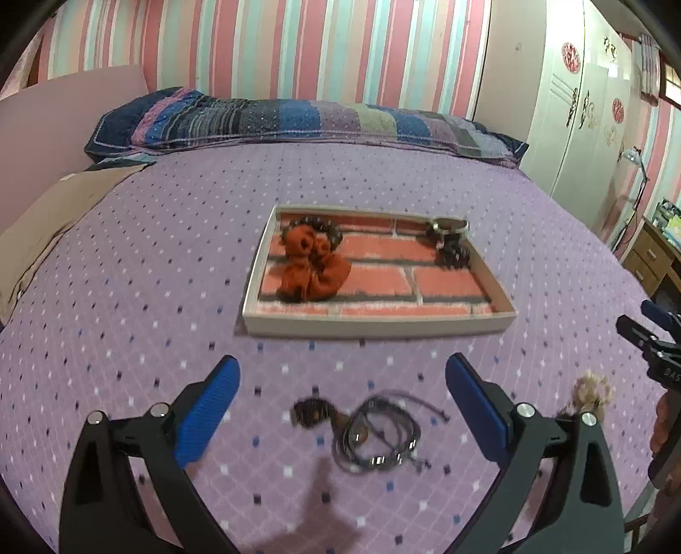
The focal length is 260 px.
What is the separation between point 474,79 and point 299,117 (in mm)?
1391

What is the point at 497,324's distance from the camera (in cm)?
28.3

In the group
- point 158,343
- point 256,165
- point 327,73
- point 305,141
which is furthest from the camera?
point 327,73

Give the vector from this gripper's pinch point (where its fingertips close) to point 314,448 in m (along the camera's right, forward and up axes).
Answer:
(-0.021, 0.052, -0.103)

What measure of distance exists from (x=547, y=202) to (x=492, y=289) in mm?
878

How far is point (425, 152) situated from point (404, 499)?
116.7cm

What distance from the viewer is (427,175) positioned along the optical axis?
748 millimetres

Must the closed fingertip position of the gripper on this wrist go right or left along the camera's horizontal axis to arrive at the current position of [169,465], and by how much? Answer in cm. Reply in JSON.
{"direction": "left", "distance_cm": 4.2}

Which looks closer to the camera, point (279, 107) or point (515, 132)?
point (279, 107)

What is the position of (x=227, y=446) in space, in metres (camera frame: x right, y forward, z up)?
(-0.093, 0.170, -0.138)

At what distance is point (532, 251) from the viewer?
1.573ft

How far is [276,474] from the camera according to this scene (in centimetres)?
16.0

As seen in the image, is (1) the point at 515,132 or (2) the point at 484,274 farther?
(1) the point at 515,132

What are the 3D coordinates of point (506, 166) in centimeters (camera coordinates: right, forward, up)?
(89.9, 111.5, 60.9)

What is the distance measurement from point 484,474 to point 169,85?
2.045 m

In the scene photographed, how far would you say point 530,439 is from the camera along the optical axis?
0.049 meters

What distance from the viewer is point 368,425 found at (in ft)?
0.658

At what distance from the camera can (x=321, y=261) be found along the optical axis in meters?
0.319

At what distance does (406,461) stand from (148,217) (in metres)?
0.587

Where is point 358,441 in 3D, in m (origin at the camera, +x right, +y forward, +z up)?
(0.014, 0.183, -0.131)

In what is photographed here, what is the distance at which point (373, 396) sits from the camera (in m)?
0.215

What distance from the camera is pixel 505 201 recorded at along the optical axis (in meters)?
0.686

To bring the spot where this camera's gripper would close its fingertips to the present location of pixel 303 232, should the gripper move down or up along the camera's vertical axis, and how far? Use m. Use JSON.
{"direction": "up", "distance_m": 0.093}

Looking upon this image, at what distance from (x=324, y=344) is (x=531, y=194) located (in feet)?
3.556

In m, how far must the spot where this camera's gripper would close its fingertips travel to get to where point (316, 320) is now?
0.122

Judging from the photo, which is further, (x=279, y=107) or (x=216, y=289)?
(x=279, y=107)

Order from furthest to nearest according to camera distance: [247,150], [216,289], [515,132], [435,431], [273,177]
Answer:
1. [515,132]
2. [247,150]
3. [273,177]
4. [216,289]
5. [435,431]
